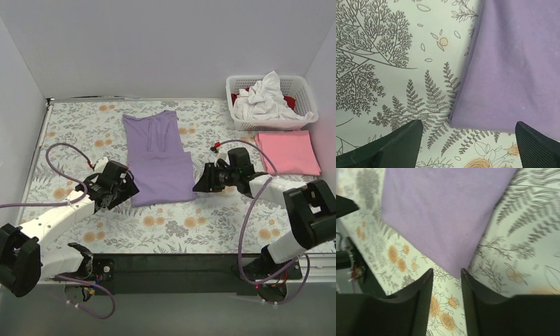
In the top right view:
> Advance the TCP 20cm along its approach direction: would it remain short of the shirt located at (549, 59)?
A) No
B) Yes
A
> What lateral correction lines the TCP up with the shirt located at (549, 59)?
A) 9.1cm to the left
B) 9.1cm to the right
B
